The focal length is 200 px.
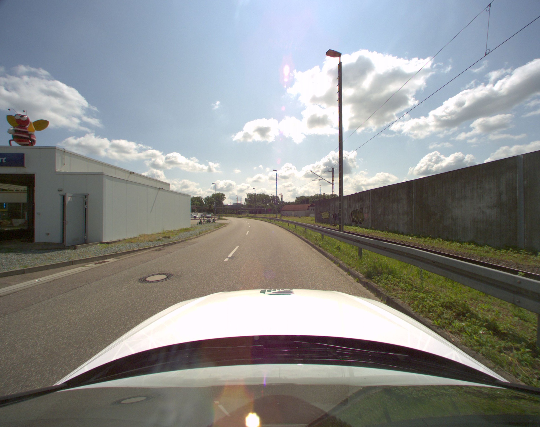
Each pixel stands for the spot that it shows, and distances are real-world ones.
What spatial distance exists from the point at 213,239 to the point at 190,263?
636 cm

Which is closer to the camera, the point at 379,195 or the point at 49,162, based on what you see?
the point at 49,162

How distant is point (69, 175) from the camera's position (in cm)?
940

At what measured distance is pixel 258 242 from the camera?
1079cm

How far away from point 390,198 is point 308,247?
12193 millimetres

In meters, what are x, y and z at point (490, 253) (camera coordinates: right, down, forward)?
(8.65, 1.63, 8.07)

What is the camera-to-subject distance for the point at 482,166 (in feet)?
32.8

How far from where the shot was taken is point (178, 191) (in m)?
17.8

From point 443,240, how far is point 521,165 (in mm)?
4840

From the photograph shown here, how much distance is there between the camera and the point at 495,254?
8.13m

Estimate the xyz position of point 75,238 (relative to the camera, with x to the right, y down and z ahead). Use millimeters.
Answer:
(-8824, 1145, 8990)

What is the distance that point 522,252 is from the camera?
321 inches

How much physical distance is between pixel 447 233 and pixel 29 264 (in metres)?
18.4

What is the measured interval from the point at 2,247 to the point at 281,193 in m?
53.4

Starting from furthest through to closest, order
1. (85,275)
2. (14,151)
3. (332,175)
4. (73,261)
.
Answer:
1. (332,175)
2. (14,151)
3. (73,261)
4. (85,275)

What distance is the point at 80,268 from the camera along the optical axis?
622 cm

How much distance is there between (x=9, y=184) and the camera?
11936 mm

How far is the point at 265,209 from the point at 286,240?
113 ft

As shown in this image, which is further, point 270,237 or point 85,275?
point 270,237

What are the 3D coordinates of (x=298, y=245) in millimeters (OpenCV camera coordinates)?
(1166, 1554, 9686)

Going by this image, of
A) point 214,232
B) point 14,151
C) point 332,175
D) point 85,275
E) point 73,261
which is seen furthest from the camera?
point 332,175

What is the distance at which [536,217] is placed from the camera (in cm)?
801

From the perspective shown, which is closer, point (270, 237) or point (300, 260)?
point (300, 260)
